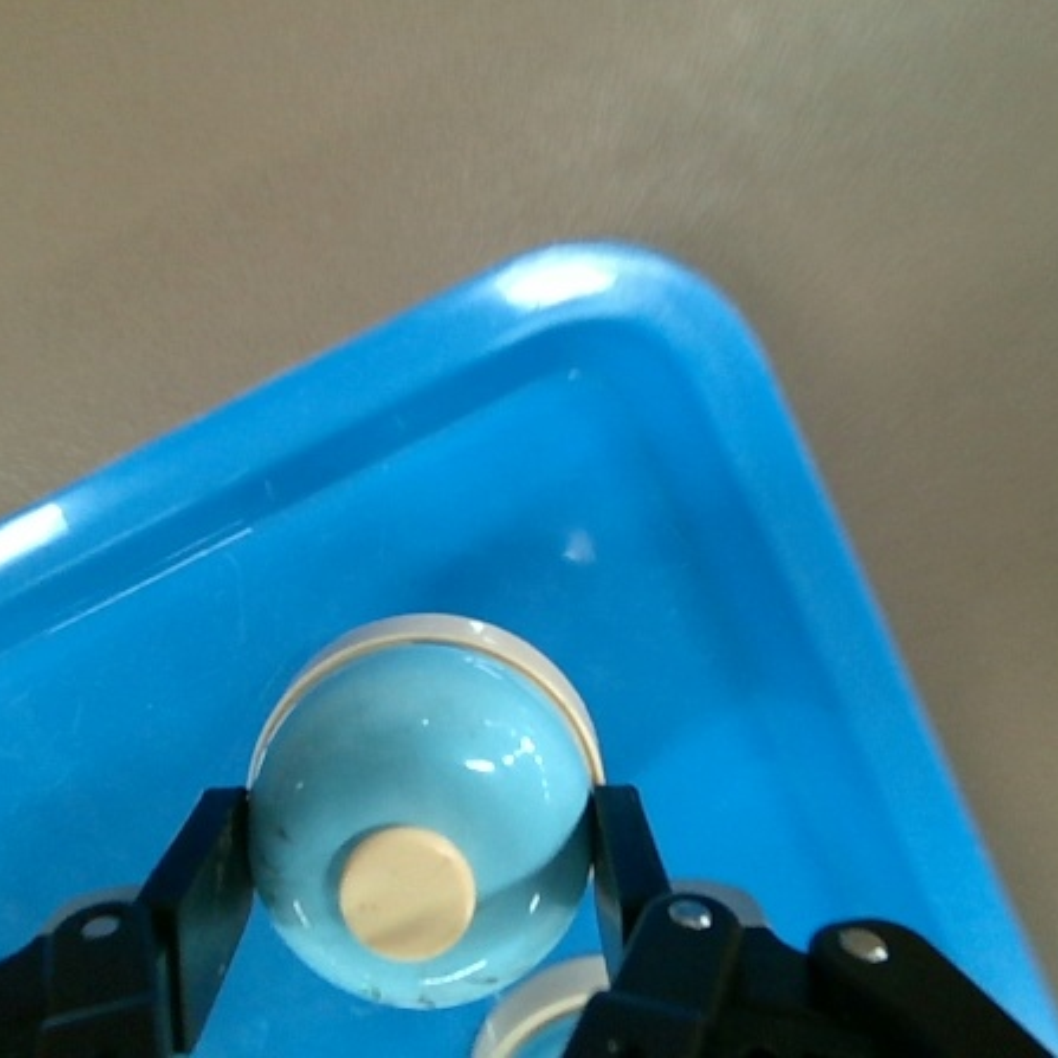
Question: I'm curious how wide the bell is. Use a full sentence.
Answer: The width across the bell works out to 2.1 inches.

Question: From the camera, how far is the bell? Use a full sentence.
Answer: From the lens, the bell is about 5.2 inches away.

